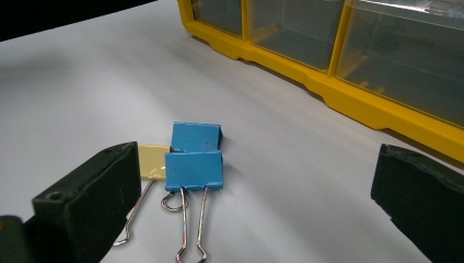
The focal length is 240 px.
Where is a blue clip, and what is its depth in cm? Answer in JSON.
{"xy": [197, 137], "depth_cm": 20.1}
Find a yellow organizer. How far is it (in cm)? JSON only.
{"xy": [371, 52], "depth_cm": 19.0}
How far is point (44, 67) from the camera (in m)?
0.36
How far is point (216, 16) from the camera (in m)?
0.32
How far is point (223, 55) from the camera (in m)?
0.33
